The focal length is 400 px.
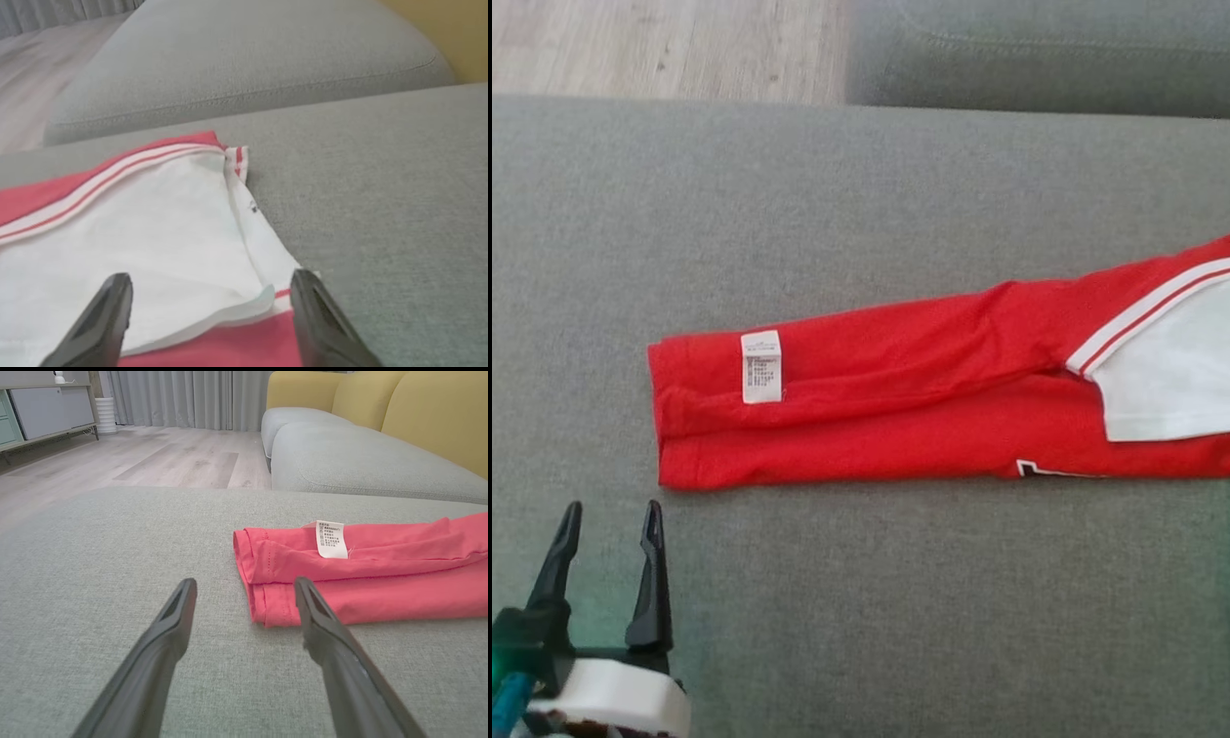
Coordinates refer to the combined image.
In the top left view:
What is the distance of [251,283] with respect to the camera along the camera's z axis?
0.500 feet

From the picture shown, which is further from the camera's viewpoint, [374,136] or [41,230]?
[374,136]

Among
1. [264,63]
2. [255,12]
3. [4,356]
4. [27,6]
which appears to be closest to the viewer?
[4,356]

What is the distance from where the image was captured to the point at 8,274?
163 millimetres

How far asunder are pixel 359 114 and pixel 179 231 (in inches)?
7.70

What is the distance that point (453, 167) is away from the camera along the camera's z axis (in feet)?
0.760

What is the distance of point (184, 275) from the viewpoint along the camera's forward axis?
0.525 feet

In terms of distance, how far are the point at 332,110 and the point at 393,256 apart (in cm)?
17.9

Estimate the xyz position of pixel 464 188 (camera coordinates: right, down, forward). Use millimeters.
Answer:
(111, 3, 213)

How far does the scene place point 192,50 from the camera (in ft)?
1.928

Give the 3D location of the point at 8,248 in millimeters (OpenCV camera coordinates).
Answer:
(-111, 30, 175)

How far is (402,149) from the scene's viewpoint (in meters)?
0.254

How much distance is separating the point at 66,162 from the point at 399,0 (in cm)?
71.8

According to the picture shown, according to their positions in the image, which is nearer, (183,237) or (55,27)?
(183,237)

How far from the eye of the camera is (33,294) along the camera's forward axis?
154mm

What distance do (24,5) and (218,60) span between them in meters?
3.458

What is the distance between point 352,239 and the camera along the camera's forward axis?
18.7 centimetres
